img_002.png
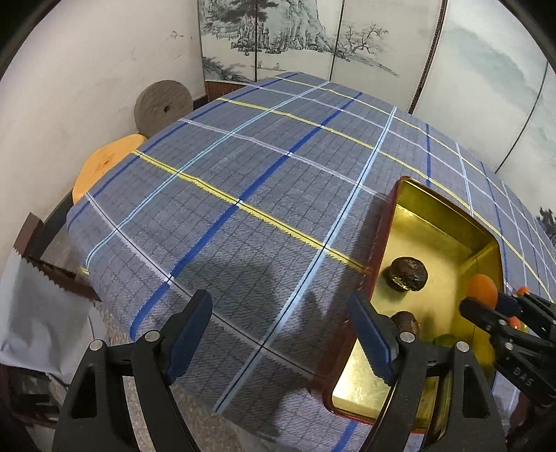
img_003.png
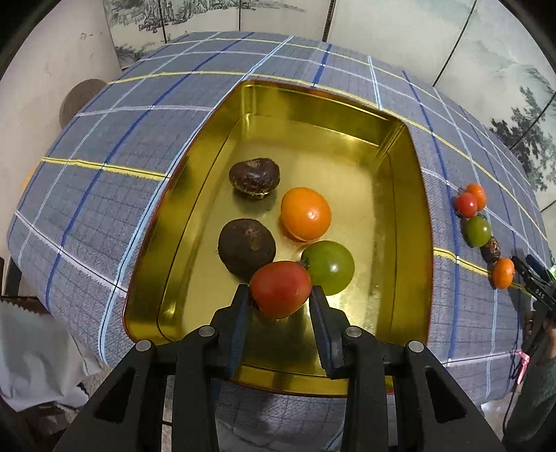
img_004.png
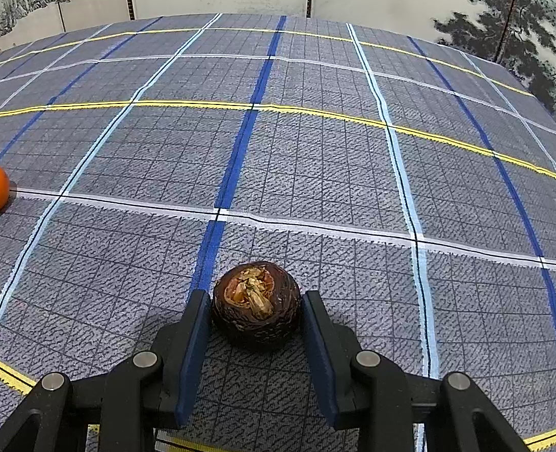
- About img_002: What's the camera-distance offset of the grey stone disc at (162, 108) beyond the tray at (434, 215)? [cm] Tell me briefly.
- By about 90.7 cm.
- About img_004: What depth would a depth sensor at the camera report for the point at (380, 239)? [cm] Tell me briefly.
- Estimated at 15.4 cm.
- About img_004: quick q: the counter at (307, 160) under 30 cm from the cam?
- yes
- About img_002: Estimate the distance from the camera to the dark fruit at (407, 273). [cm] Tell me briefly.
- About 16.4 cm from the camera.
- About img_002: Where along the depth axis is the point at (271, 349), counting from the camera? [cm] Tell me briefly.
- Roughly 15.3 cm from the viewpoint.
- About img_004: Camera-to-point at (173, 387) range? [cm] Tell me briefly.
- Depth: 6.8 cm.
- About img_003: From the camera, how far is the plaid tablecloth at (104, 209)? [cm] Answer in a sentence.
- That's 15.9 cm.
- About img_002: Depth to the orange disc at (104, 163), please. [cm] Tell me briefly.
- Estimated at 52.9 cm.
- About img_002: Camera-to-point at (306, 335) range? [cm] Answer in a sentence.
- I'd estimate 16.0 cm.
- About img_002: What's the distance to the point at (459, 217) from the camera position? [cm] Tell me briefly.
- Somewhere near 19.2 cm.
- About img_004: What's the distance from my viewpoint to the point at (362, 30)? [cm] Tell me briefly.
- Looks like 40.2 cm.
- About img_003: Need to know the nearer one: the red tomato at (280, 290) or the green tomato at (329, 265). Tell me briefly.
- Looks like the red tomato.
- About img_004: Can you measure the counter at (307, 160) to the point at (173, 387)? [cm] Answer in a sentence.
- My estimate is 15.2 cm.
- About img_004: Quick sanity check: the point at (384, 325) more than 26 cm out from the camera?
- no
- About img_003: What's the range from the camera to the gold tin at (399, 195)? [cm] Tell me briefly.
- Approximately 17.6 cm.
